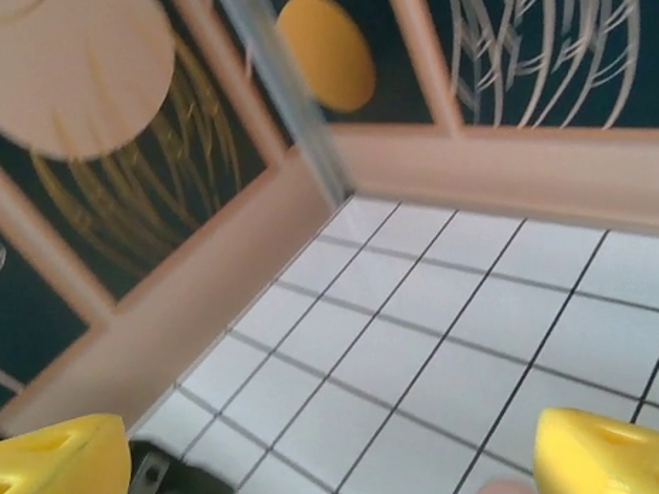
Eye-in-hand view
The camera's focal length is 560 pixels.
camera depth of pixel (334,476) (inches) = 21.4
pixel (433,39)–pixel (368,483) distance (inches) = 19.2
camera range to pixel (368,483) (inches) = 20.6
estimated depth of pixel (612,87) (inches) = 21.9
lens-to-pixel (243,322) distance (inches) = 31.0
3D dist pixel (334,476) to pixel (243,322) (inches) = 11.7
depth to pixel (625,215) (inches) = 25.2
